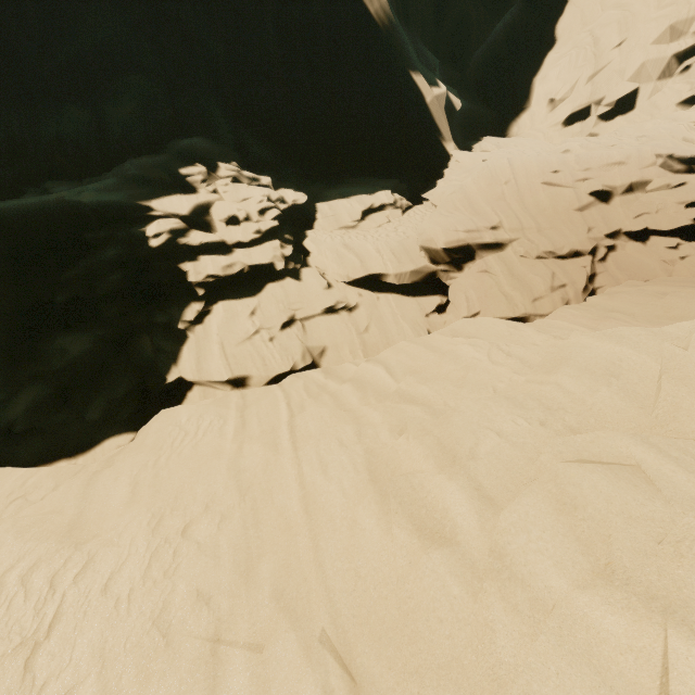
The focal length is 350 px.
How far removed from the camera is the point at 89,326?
470 inches

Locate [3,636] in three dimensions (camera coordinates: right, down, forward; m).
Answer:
(-3.90, 3.28, 3.94)

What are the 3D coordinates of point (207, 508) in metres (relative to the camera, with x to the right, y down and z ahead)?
(-2.07, 2.39, 5.15)

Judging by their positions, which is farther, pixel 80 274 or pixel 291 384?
pixel 80 274

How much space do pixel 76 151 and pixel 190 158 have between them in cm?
411

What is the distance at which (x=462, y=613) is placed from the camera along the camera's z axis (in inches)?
102

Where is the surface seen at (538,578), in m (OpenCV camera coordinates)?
(1.26, 1.52, 2.29)

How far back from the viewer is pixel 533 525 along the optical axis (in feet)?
8.21

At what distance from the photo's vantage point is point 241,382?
11305mm

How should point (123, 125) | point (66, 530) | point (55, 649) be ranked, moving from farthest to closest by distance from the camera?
point (123, 125), point (66, 530), point (55, 649)

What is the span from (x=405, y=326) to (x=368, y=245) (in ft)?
12.3

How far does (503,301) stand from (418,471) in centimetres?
1141

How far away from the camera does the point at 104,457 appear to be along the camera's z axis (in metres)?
7.96

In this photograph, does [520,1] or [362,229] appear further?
[520,1]

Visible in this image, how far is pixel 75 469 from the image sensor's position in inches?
314

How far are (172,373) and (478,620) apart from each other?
10.9 metres

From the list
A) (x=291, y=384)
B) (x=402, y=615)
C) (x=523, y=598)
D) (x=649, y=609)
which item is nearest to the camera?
(x=649, y=609)

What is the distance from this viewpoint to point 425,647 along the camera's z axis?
2.57 metres

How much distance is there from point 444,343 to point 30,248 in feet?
44.9

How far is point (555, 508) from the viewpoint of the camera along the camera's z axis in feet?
8.52

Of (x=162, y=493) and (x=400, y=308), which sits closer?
(x=162, y=493)

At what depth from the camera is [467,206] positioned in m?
14.7

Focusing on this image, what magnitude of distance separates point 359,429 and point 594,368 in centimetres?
313
